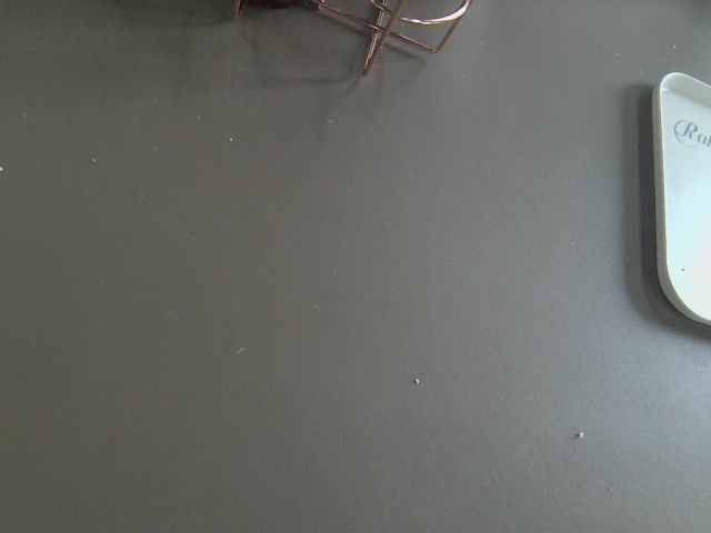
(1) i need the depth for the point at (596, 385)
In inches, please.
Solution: approx. 13.2 inches
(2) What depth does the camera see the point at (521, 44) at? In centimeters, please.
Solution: approx. 40.5 centimeters
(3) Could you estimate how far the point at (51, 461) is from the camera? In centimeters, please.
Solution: approx. 23.0 centimeters
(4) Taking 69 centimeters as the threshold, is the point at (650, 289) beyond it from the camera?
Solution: no
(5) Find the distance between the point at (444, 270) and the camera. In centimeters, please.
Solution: approx. 32.4 centimeters
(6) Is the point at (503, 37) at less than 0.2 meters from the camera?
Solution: no
